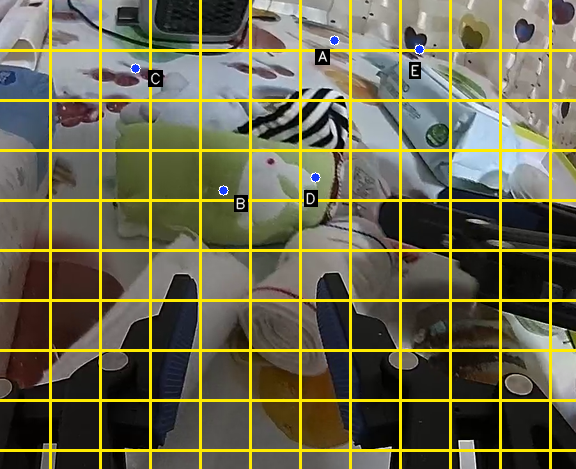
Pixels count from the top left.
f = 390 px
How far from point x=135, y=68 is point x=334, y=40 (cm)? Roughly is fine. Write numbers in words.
thirty-two centimetres
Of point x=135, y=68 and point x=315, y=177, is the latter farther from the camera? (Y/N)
N
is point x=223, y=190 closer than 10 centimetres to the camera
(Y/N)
N
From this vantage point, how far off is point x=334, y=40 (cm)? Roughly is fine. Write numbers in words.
fifty-one centimetres
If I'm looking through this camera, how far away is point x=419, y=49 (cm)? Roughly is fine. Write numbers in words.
sixty-three centimetres
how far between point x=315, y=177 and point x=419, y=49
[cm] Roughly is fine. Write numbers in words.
fifty-eight centimetres
